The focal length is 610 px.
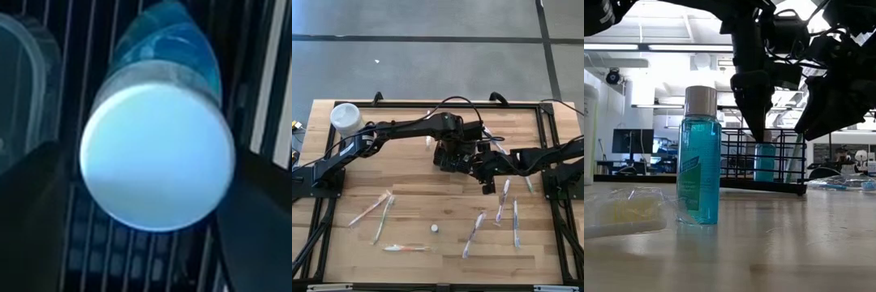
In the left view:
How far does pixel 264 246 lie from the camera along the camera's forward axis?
0.289 feet

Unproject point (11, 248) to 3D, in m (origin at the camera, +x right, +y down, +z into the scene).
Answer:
(-0.015, 0.011, 0.069)

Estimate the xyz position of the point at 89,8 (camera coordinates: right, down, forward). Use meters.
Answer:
(-0.017, -0.041, 0.176)

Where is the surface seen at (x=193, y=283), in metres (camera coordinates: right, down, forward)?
(0.015, 0.044, 0.207)

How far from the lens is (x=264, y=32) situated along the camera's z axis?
0.181 meters

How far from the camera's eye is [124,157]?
3.49 inches

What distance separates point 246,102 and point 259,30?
0.022 meters

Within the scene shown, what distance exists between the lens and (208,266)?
0.666 feet

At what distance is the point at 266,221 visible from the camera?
8.7cm

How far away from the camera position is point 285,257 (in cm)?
8.2

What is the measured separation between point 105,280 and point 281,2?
10.5 centimetres

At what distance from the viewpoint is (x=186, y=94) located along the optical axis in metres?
0.086

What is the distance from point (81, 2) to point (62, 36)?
0.012 m

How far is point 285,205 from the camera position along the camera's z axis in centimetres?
8.3

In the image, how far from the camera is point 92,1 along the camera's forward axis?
0.175 m

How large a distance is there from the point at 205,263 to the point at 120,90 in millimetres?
126

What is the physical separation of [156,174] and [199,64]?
2.4 cm
